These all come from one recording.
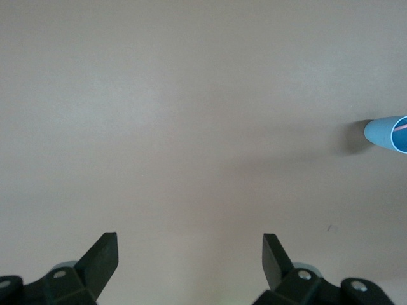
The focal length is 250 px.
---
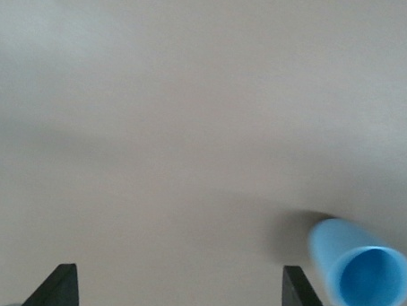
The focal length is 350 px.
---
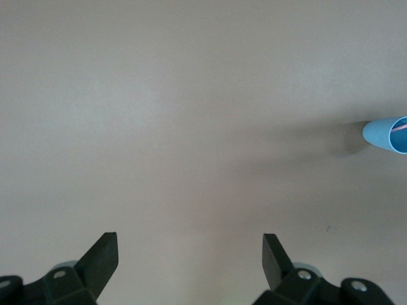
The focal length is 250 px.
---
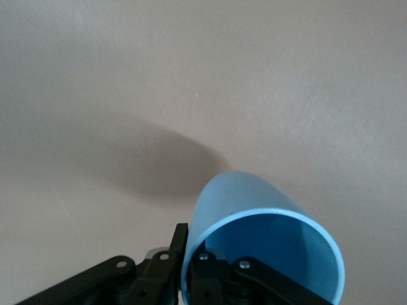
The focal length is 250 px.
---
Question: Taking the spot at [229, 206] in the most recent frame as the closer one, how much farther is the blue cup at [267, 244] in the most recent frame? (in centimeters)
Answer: 5.5

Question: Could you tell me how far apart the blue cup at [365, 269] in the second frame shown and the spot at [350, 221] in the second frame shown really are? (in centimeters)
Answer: 6.7

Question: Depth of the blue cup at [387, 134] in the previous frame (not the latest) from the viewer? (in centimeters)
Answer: 51.1

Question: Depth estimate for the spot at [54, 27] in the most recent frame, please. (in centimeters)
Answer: 21.0

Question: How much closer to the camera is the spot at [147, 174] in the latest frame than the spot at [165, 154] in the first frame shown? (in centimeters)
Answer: 35.2

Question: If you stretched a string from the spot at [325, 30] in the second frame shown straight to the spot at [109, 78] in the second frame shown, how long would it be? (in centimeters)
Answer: 25.4

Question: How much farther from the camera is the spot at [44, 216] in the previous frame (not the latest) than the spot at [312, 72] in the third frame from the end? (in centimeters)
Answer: 22.2

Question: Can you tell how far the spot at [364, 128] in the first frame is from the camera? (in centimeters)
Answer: 59.7

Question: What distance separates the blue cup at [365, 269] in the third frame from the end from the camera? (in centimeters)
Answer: 38.7

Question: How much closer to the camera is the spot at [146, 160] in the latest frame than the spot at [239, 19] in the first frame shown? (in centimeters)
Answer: 30.8

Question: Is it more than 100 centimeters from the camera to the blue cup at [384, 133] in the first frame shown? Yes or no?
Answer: no

